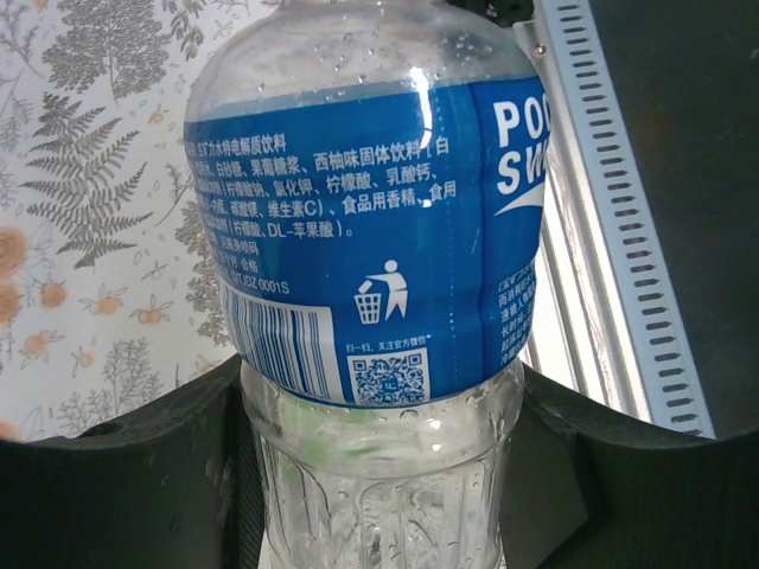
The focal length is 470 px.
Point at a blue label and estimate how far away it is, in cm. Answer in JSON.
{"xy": [372, 224], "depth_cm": 6.0}
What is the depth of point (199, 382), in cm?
10.4
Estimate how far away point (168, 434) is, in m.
0.073
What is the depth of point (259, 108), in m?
0.059
